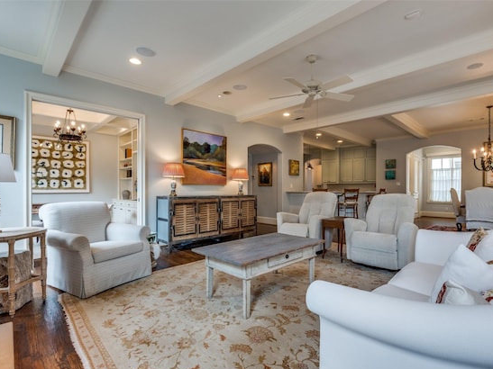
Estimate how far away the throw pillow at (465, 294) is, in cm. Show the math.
Opposite edges: (436, 298), (488, 302)
Real size ≈ 17.4 cm
Size in the image = √((488 - 436)² + (302 - 298)²) = 52 px
Focal length ≈ 260 px
Distance = focal length × real size / size in the image = 260 × 17.4 / 52 = 87.0 cm
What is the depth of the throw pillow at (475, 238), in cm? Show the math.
Opposite edges: (483, 228), (468, 248)
Real size ≈ 17.2 cm
Size in the image = √((483 - 468)² + (248 - 228)²) = 25 px
Distance = focal length × real size / size in the image = 260 × 17.2 / 25 = 178.9 cm
